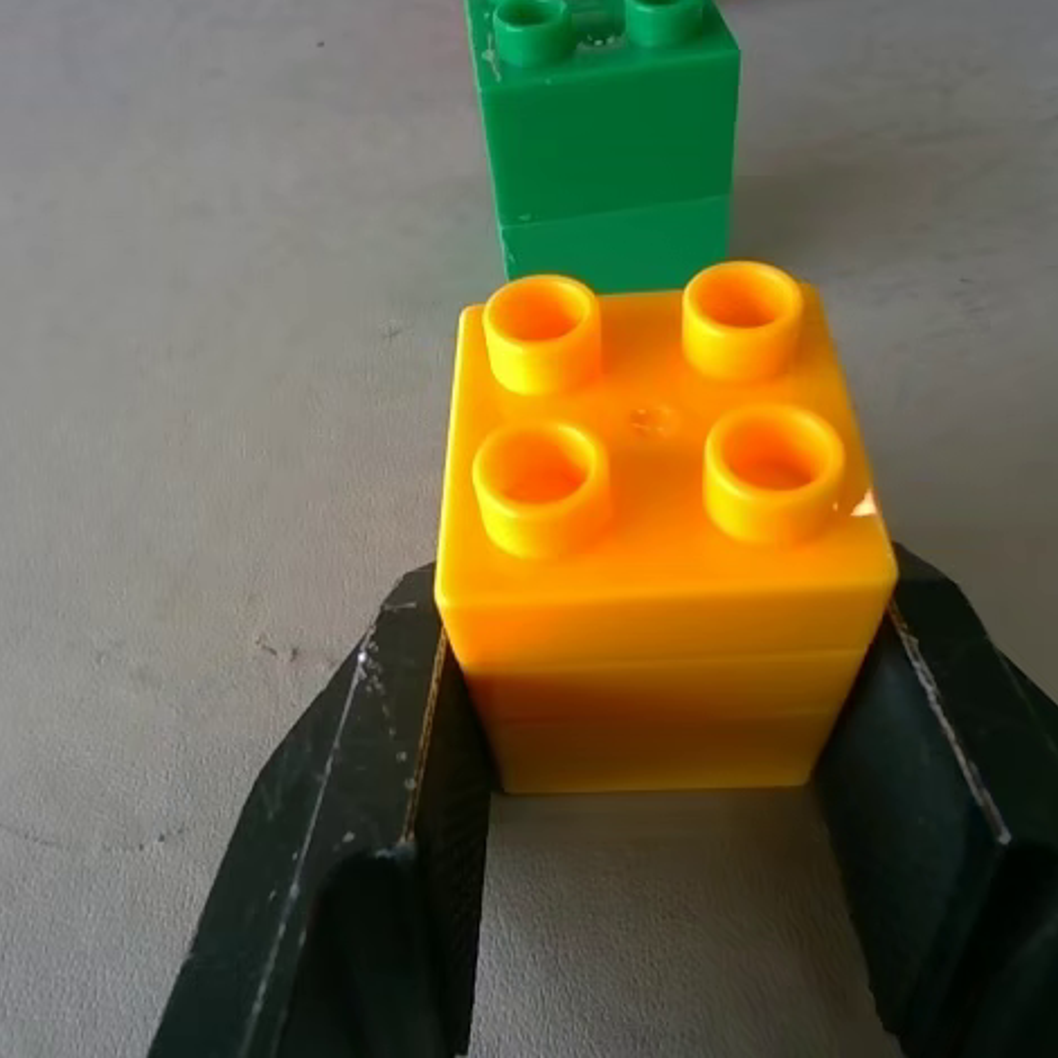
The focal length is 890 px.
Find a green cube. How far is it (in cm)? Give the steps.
Location: (604, 127)
Edge pixels: (485, 135), (734, 135)
Size in the image = 734 − 485 = 249 px
Actual size ≈ 3.3 cm
Distance from the camera = focal length × actual size / size in the image = 890 × 3.3 / 249 = 11.8 cm
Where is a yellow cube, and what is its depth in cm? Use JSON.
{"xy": [658, 543], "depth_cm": 6.9}
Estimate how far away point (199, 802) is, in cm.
8.8
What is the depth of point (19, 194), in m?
0.162
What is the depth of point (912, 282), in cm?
13.0
